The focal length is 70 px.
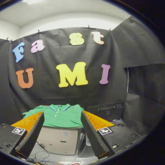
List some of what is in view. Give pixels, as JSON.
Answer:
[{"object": "grey cabinet-like box", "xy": [58, 139]}, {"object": "dark appliance", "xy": [106, 110]}, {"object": "green polo shirt", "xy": [58, 116]}]

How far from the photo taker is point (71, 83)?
908 millimetres

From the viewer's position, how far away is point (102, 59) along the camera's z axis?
0.926m

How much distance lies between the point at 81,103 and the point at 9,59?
1.337m

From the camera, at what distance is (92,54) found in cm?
88.3

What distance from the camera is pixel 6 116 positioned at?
1.540 feet

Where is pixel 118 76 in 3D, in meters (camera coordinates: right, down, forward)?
(0.525, -0.097, 0.960)

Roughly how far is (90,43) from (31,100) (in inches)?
49.79

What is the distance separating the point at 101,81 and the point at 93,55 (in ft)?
1.301

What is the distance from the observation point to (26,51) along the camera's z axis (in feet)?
2.393

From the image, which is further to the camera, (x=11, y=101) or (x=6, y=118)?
(x=11, y=101)

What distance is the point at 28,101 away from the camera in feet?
2.730

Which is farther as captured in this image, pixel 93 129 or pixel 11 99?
pixel 11 99

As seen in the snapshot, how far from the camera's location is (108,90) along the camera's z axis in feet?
3.266

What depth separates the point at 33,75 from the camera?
822mm

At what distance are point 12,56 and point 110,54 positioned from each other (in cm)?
148.5

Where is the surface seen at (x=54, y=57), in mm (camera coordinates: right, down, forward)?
(-335, -362, 828)

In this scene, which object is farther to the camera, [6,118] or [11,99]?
[11,99]
